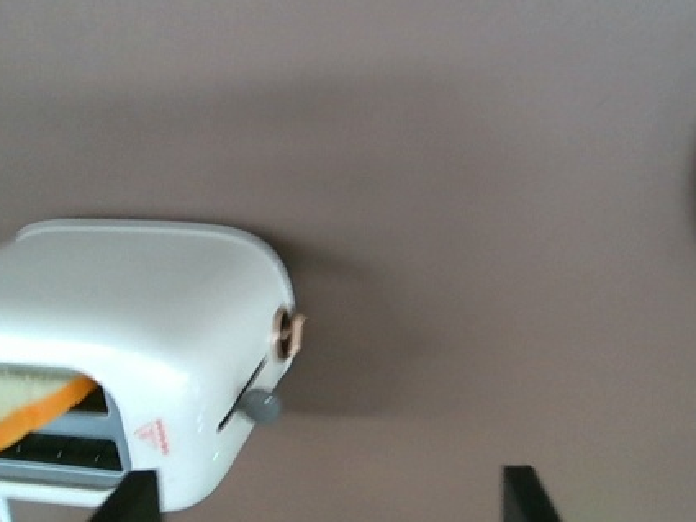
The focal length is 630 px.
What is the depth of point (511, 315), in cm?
45.9
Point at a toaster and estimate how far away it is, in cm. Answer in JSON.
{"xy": [171, 313], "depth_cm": 35.8}
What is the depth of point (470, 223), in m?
0.44
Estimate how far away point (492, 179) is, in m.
0.42
